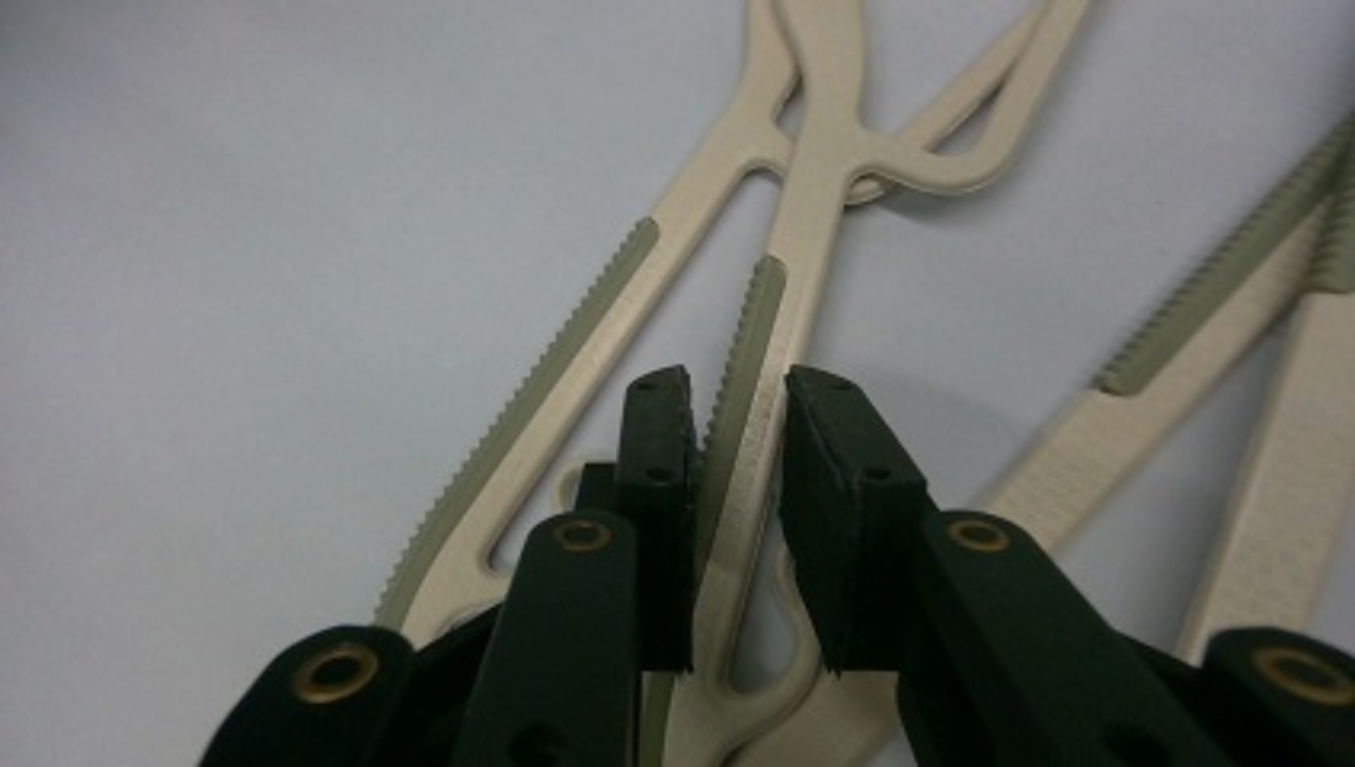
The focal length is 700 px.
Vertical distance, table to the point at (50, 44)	0.00 meters
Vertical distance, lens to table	0.11 meters
